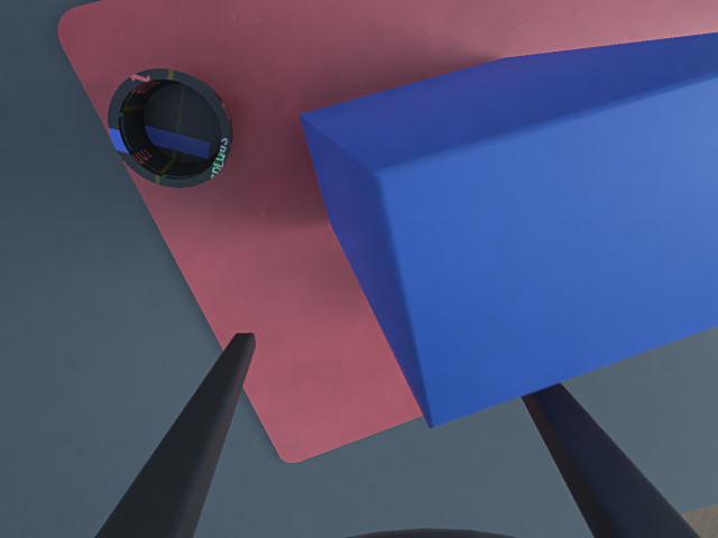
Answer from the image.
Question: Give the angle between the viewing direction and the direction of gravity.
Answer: 27 degrees

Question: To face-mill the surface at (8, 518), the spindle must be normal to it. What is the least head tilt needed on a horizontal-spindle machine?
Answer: 90 degrees

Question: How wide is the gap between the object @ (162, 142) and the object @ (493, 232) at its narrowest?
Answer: 30 mm

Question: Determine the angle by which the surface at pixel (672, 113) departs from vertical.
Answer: 90 degrees

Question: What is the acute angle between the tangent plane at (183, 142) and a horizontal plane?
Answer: 0 degrees

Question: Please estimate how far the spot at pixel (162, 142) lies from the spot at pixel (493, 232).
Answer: 172 mm

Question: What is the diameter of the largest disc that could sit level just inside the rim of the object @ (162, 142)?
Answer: 38 mm

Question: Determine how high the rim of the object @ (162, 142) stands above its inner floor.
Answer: 31 mm

